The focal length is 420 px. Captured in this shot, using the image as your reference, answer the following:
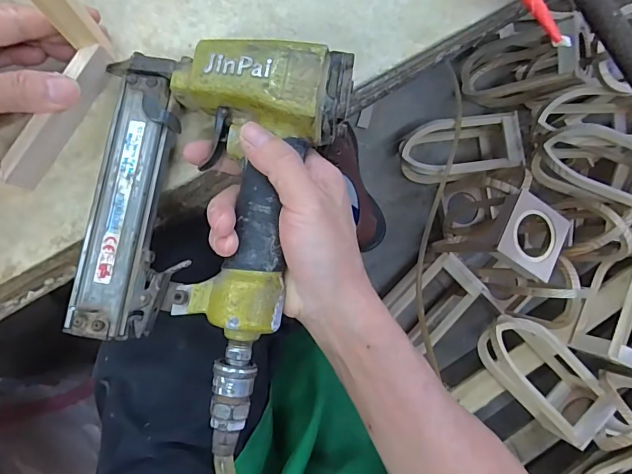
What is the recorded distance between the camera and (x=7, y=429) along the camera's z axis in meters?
0.59

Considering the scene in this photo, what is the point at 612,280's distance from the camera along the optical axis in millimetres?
957

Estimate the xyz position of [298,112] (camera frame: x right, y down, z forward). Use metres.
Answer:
(-0.010, -0.071, 0.238)

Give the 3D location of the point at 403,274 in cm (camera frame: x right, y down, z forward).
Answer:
(21.3, 9.1, 101.3)

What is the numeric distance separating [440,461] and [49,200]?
0.29 meters

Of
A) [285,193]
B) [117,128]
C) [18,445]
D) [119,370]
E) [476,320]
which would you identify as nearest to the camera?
[285,193]

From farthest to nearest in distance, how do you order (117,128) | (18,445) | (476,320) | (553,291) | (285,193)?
(476,320)
(553,291)
(18,445)
(117,128)
(285,193)

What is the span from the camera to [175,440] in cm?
27.4

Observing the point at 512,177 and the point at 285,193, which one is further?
the point at 512,177

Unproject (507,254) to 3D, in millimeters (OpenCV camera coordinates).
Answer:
(332, 31, 722)

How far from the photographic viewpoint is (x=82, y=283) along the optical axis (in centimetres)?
24.9

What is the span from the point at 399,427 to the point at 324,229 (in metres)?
0.13

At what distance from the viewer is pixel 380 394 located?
0.25 m

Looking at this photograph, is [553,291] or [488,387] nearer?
[553,291]

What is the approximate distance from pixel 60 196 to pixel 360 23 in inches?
9.38

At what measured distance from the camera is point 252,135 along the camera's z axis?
0.762ft

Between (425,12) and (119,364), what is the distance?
0.33 meters

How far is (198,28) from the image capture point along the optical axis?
0.29 m

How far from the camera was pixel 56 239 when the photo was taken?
274mm

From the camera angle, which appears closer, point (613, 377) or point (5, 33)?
point (5, 33)

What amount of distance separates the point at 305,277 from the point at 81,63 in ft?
0.62

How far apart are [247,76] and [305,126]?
0.143 feet

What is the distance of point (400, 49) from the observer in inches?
11.96
